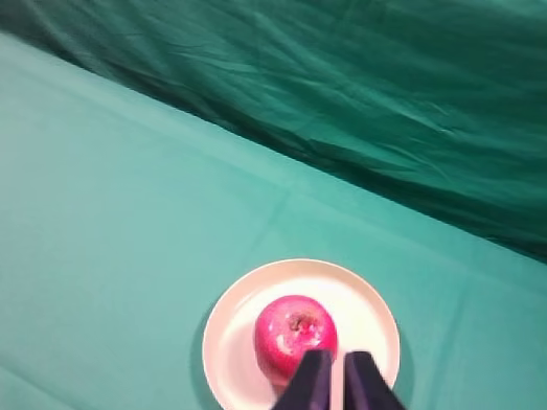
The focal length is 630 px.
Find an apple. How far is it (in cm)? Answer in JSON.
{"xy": [294, 328], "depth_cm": 49.3}
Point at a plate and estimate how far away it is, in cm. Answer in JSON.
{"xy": [361, 304], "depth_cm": 57.0}
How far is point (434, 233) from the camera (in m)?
0.64
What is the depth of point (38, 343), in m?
0.53
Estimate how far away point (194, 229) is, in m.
0.61
